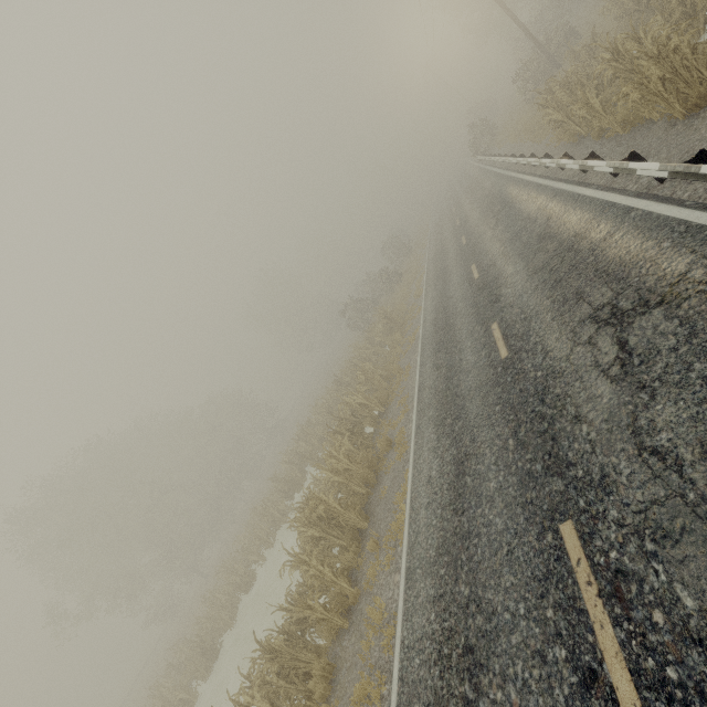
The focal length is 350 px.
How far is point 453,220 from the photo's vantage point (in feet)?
83.6

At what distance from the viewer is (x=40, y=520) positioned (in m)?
27.5

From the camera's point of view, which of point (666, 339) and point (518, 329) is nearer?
point (666, 339)

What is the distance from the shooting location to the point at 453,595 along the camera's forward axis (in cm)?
520

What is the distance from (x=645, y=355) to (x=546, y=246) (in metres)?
5.49

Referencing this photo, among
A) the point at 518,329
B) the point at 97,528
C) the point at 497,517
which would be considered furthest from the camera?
the point at 97,528

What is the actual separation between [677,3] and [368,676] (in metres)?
17.1

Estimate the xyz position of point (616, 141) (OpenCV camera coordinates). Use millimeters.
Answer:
(7145, -5737, 9586)

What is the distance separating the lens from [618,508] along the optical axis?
3773 millimetres

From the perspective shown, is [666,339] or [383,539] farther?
[383,539]

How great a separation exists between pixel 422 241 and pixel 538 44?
18288mm

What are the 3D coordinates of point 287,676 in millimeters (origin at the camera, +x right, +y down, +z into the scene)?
(-1560, 7670, 8391)

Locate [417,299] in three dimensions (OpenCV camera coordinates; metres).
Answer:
(4.00, -3.37, 22.23)

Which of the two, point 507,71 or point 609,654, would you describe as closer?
point 609,654

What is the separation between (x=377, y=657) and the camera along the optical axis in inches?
248

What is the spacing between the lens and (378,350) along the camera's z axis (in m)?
21.7

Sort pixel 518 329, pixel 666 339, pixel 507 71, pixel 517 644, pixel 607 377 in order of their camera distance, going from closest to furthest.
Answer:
pixel 517 644 < pixel 666 339 < pixel 607 377 < pixel 518 329 < pixel 507 71

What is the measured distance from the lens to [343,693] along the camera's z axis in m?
6.61
